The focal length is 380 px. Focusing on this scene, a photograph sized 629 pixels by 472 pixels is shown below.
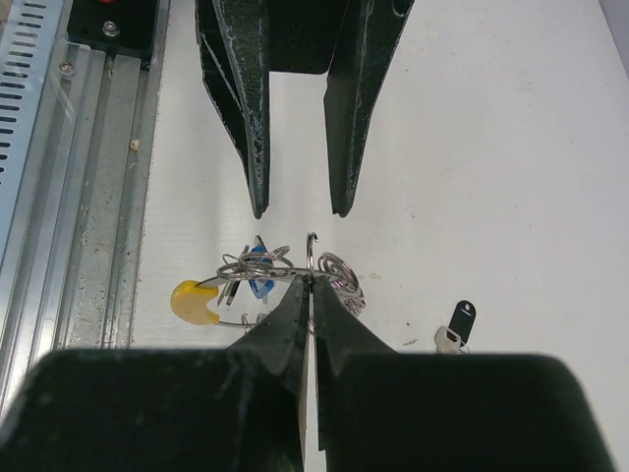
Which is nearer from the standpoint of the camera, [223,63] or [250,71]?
[250,71]

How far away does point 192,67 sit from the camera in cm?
37.0

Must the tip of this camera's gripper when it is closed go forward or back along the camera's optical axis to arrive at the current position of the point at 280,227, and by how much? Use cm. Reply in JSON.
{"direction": "forward", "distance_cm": 19.4}

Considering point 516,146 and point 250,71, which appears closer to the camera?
point 250,71

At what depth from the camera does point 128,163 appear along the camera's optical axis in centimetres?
32.1

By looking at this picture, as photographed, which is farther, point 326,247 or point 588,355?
point 588,355

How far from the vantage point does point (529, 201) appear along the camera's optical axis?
17.92 inches

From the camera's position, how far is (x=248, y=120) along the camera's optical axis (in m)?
0.14

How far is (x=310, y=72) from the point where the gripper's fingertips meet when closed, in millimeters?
108

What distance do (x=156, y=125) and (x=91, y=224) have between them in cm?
10.5

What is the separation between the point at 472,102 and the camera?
1.579ft

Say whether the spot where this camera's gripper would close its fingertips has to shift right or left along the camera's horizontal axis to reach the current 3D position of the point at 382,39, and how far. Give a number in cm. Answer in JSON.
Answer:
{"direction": "right", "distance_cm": 2.5}

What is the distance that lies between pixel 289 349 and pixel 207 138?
0.31 m

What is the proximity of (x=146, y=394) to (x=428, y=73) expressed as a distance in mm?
517

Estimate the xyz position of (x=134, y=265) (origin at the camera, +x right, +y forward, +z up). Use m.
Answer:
(-0.142, 0.296, -0.021)

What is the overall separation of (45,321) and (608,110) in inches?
29.42

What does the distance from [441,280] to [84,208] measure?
32.4 centimetres

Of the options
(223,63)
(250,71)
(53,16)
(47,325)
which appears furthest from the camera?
(53,16)

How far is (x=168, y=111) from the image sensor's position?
1.136 ft

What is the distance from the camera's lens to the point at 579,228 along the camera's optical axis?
467 mm

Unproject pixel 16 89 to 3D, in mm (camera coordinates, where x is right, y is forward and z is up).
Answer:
(-247, 312, 122)

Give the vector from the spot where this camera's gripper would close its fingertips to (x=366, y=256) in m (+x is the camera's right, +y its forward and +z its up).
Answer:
(0.049, 0.212, 0.001)

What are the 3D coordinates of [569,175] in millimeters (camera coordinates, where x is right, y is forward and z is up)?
(331, 495, 83)

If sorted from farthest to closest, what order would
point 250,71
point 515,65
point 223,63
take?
point 515,65, point 223,63, point 250,71

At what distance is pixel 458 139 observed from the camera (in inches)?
17.77

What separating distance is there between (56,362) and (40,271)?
29.9cm

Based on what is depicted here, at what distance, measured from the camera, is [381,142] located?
0.41 meters
